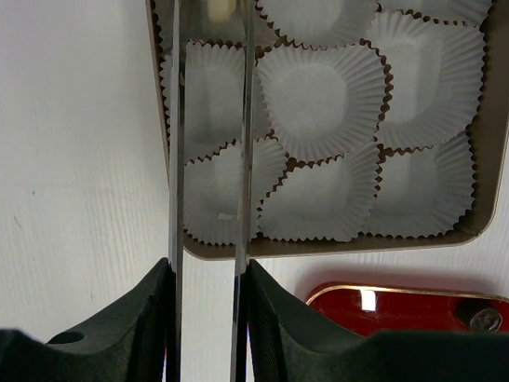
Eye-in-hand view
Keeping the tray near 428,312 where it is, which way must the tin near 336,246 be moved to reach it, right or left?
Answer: Right
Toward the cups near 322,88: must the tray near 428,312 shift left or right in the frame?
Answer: Left
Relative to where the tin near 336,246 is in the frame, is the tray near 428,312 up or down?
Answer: Down
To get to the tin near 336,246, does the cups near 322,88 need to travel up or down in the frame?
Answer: Down
